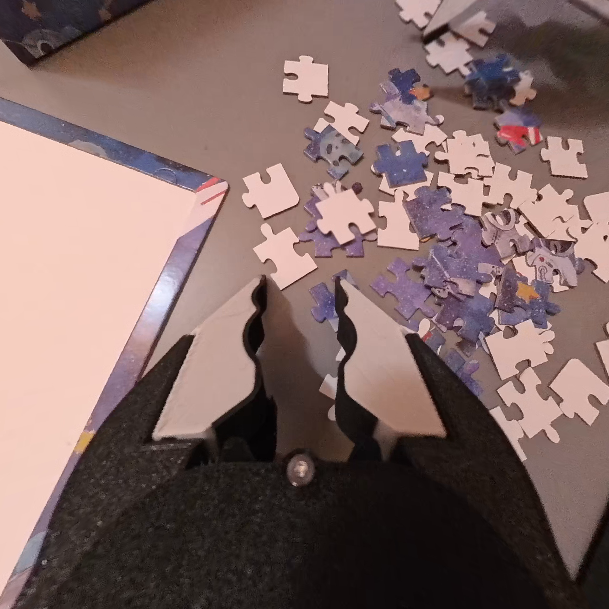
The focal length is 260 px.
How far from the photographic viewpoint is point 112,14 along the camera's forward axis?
177mm

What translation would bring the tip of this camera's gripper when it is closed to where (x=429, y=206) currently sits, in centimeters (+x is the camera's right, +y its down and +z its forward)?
(8.2, -5.0, 1.6)

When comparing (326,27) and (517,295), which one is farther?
(326,27)

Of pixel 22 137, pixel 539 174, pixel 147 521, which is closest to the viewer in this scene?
pixel 147 521

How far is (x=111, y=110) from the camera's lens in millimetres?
167

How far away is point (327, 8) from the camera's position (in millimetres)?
196

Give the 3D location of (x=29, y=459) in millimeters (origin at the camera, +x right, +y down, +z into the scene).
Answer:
(-138, 78, 128)

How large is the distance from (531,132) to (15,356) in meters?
0.36

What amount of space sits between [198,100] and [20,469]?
0.24 m

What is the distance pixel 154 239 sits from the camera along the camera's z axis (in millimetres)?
154

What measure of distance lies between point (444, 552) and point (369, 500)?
0.042ft

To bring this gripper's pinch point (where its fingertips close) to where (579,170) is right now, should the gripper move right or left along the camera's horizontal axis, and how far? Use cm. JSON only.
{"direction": "right", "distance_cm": 19.6}

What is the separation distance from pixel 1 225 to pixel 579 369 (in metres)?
0.35

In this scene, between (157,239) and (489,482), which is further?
(157,239)

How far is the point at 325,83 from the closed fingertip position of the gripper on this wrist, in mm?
147

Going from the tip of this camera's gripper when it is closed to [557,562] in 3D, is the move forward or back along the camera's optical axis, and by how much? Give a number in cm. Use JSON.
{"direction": "back", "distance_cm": 10.9}

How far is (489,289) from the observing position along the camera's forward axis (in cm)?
16.4

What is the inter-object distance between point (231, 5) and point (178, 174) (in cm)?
14.5

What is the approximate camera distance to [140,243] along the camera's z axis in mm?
153

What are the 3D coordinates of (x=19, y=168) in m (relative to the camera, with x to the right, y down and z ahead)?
(-0.173, -0.082, 0.155)

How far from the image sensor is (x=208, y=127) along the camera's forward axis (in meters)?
0.17

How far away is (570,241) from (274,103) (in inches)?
8.81

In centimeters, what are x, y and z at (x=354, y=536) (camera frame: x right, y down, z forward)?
(0.8, 3.9, 4.3)

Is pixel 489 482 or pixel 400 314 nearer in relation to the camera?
pixel 489 482

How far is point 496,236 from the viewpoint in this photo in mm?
169

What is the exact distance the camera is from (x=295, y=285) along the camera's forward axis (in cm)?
15.5

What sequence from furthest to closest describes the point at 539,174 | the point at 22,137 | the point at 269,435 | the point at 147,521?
the point at 539,174 → the point at 22,137 → the point at 269,435 → the point at 147,521
